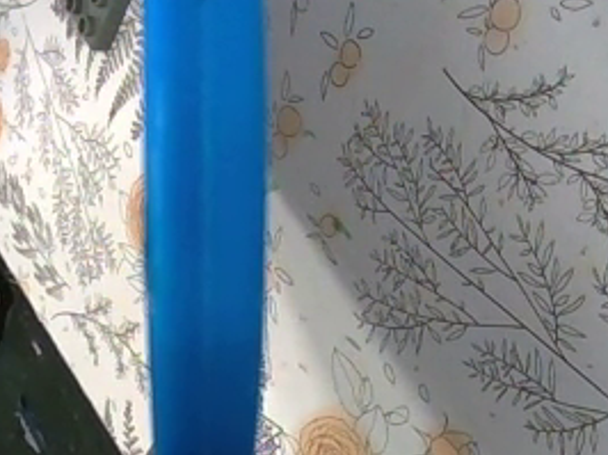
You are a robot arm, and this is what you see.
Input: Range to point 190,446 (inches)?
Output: The depth is 2.7 in.
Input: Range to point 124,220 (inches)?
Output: The depth is 16.6 in.
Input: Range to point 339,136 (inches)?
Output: The depth is 12.6 in.
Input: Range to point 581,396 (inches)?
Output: The depth is 9.9 in.
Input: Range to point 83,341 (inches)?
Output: The depth is 17.9 in.
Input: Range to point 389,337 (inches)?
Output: The depth is 12.0 in.
